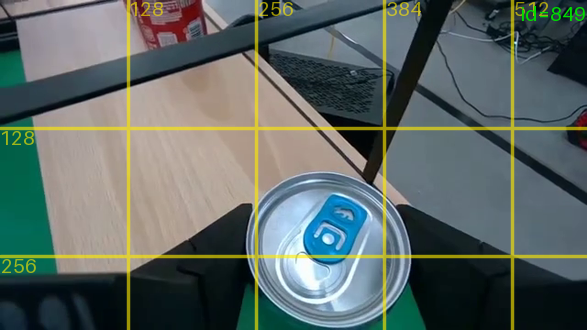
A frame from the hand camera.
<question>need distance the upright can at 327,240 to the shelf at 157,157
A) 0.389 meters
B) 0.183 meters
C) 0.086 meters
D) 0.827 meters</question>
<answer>B</answer>
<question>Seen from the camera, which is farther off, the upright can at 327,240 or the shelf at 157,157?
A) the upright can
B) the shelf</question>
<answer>B</answer>
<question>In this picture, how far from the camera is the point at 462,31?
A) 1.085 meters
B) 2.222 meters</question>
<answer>B</answer>
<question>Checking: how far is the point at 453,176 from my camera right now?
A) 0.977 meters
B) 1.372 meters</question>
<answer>B</answer>
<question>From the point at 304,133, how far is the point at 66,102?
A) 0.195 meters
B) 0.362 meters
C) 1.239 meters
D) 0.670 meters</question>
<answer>A</answer>
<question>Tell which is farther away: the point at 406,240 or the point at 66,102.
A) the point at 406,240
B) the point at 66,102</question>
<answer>A</answer>
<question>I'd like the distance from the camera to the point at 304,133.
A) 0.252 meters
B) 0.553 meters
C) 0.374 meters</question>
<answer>A</answer>
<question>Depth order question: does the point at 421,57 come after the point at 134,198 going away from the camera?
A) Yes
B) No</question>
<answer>B</answer>
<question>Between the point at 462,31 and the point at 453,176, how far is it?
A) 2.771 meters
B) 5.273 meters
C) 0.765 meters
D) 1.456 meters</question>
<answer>D</answer>
